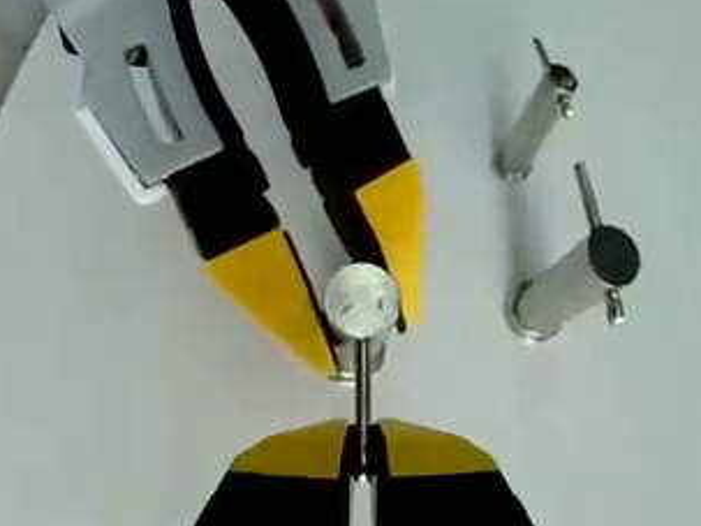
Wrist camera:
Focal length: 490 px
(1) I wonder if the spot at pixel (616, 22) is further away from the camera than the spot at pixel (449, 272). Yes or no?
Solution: Yes.
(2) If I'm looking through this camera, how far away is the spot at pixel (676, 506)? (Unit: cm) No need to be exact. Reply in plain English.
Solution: The camera depth at the spot at pixel (676, 506) is 16 cm.
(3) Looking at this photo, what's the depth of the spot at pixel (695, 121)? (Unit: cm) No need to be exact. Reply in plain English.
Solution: The z-distance from the camera to the spot at pixel (695, 121) is 23 cm.
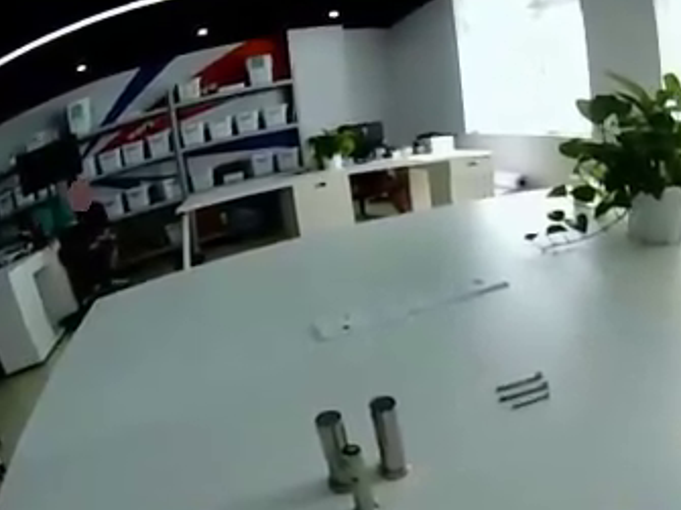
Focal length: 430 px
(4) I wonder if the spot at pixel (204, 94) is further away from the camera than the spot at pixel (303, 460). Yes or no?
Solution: Yes.
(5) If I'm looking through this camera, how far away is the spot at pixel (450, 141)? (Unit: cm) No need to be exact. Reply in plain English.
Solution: The camera depth at the spot at pixel (450, 141) is 388 cm.
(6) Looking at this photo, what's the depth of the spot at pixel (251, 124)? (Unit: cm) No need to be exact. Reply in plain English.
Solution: The z-distance from the camera to the spot at pixel (251, 124) is 512 cm.
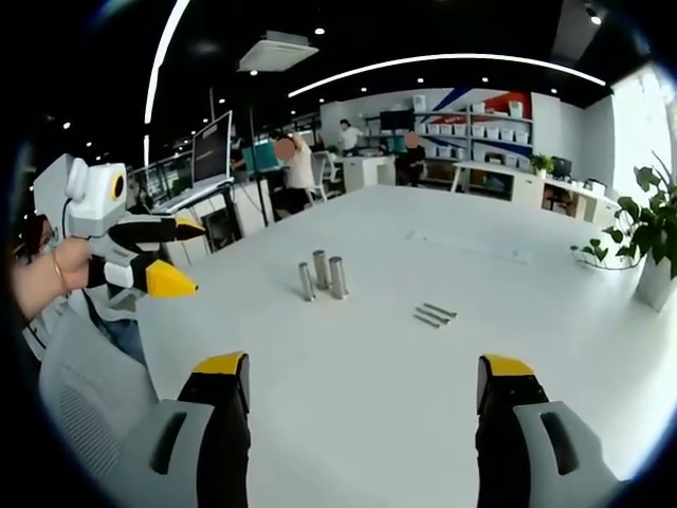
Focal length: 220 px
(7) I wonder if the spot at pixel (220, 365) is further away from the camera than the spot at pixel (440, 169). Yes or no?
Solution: No.
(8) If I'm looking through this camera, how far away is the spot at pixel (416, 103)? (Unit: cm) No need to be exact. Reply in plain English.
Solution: The camera depth at the spot at pixel (416, 103) is 434 cm.
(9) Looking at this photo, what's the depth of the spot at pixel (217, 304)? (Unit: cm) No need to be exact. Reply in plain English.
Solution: The z-distance from the camera to the spot at pixel (217, 304) is 35 cm.
